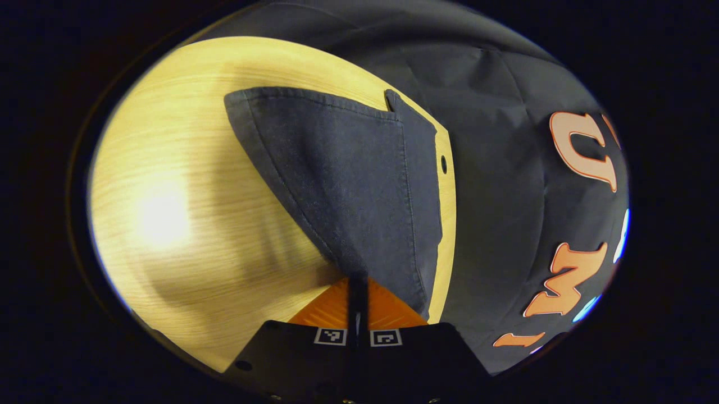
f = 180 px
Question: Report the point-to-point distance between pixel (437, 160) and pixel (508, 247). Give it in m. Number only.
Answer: 0.434

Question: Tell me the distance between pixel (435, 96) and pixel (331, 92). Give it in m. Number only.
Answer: 0.583

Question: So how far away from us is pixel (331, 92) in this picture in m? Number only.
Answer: 0.155

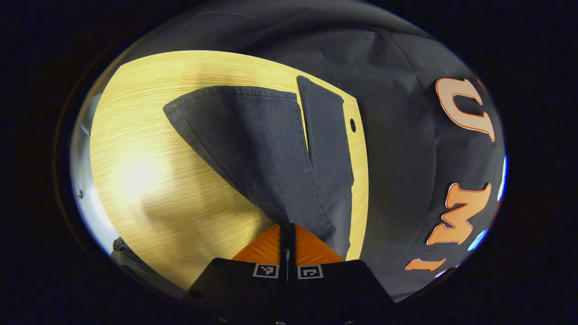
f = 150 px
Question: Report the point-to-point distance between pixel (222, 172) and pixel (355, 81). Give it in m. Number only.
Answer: 0.715

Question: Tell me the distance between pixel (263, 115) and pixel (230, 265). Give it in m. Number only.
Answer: 0.191

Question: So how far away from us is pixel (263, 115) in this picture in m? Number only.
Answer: 0.186

